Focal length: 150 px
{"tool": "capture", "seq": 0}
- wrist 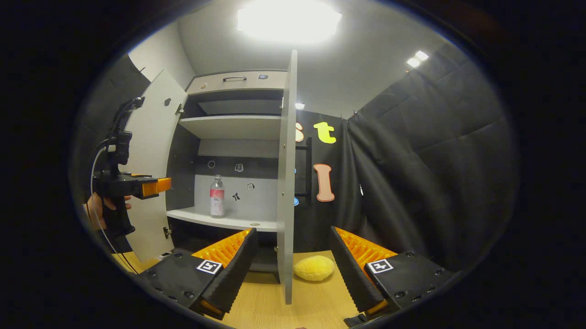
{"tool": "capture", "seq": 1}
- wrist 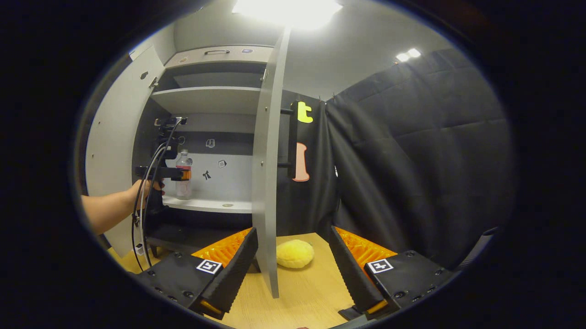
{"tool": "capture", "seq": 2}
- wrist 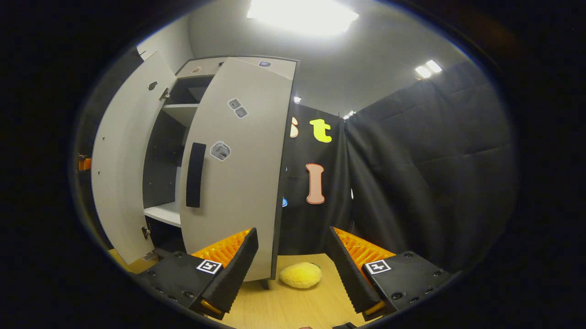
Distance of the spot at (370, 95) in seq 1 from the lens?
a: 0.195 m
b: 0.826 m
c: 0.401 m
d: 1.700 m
b
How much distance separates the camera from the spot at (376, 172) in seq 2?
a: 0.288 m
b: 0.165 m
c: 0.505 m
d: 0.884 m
d
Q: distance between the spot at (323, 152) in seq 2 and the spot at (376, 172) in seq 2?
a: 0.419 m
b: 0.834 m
a
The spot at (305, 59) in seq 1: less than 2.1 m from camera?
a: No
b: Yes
b
